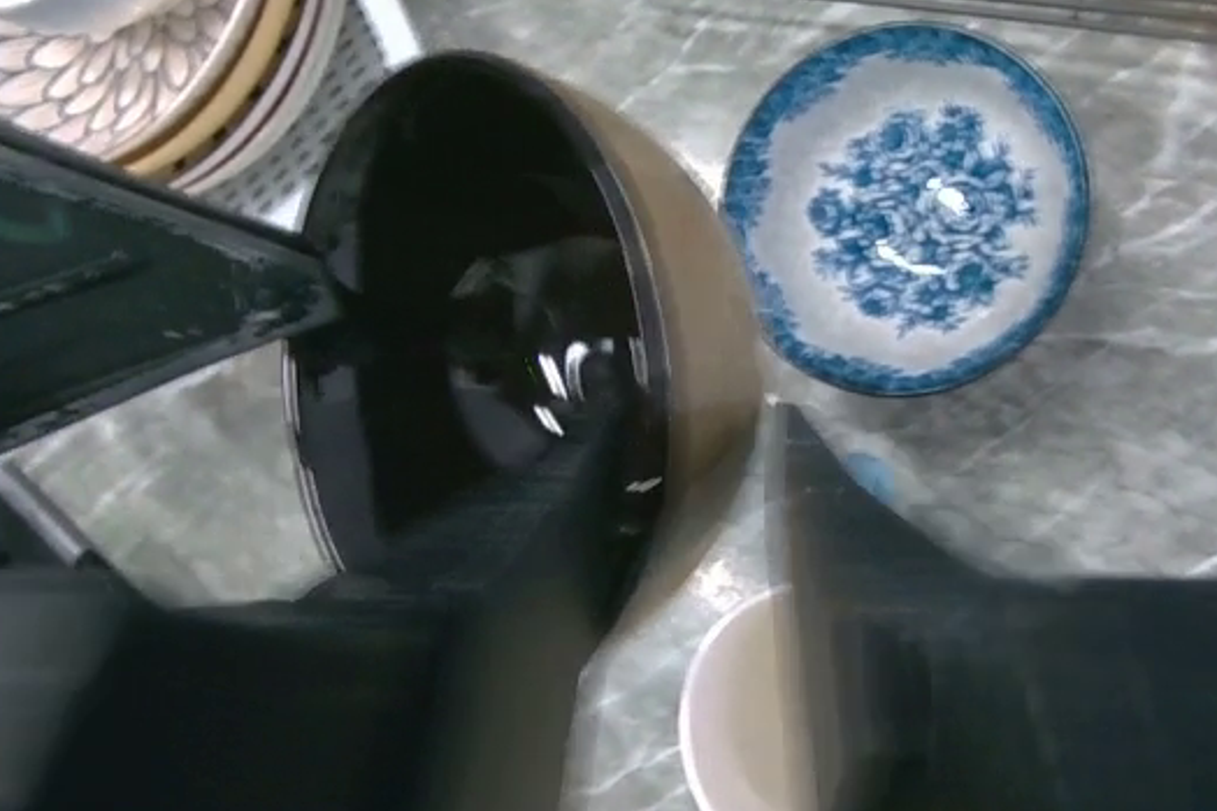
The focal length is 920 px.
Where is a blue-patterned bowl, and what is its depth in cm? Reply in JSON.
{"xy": [906, 189], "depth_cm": 33.4}
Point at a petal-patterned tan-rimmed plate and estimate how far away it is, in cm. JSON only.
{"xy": [101, 96], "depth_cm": 44.0}
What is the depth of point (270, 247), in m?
0.185
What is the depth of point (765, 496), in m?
0.368
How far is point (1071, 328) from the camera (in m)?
0.343
